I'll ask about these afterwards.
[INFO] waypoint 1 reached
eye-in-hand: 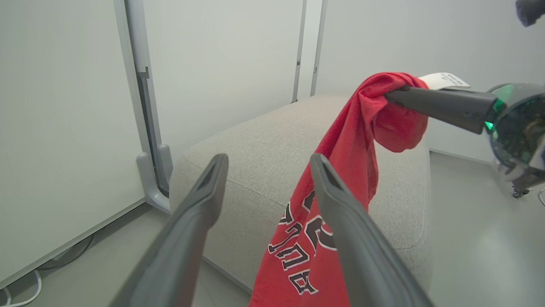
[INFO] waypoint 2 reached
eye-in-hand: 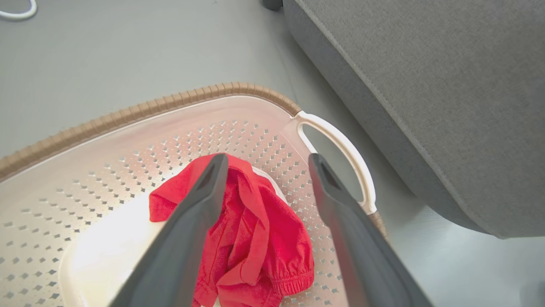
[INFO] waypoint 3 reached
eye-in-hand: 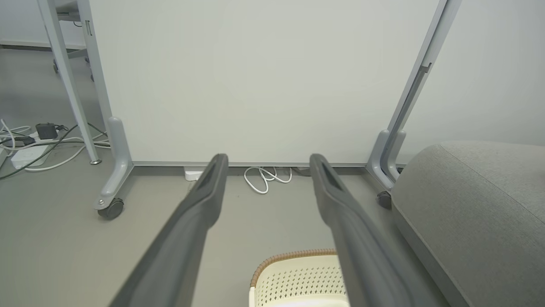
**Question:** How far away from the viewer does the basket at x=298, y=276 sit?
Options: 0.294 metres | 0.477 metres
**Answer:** 0.477 metres

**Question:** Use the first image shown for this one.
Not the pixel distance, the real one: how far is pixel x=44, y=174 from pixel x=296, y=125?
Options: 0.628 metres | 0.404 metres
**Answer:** 0.628 metres

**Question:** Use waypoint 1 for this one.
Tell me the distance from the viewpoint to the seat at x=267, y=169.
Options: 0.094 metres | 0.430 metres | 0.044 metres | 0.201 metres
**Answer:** 0.430 metres

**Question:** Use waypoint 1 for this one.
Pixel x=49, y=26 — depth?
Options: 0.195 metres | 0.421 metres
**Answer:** 0.421 metres

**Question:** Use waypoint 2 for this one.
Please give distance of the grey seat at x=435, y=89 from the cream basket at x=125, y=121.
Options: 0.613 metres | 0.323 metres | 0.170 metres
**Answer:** 0.323 metres

